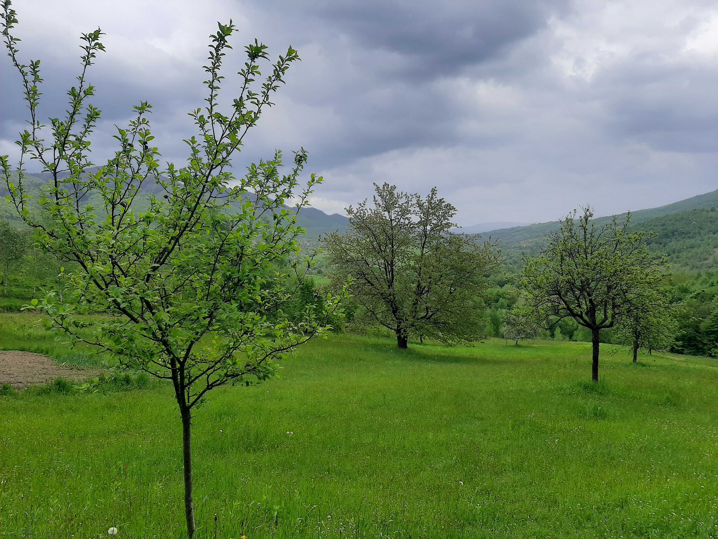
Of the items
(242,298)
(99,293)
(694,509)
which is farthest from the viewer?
(694,509)

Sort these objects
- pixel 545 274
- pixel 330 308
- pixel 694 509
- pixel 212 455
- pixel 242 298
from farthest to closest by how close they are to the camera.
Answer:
pixel 545 274 → pixel 212 455 → pixel 694 509 → pixel 330 308 → pixel 242 298

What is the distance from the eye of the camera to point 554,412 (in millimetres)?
13977

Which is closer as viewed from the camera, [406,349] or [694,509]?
[694,509]

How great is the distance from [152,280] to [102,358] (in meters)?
1.23

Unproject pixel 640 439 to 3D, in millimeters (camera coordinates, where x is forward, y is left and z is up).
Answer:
(11078, -8702, -5265)

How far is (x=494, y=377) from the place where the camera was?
21.4 meters

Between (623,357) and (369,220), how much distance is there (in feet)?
110

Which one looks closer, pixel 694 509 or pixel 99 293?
pixel 99 293

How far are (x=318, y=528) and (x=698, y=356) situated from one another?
82896 millimetres

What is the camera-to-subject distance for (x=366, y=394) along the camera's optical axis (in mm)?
15773

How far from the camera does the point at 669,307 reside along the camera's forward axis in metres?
18.5

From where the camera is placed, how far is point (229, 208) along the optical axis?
15.7 feet

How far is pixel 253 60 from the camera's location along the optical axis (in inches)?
177

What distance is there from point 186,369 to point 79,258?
1.89 metres

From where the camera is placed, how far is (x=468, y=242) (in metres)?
34.2

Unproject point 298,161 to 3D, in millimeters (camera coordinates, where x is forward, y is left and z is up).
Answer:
(5203, 877, 1571)

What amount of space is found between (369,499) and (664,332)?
976 inches

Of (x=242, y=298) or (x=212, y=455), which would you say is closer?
(x=242, y=298)

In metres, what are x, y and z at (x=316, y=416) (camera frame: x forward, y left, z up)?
(12.54, 1.49, -5.16)

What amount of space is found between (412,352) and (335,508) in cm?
2643

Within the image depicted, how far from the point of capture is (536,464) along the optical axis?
914cm

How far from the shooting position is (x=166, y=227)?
188 inches
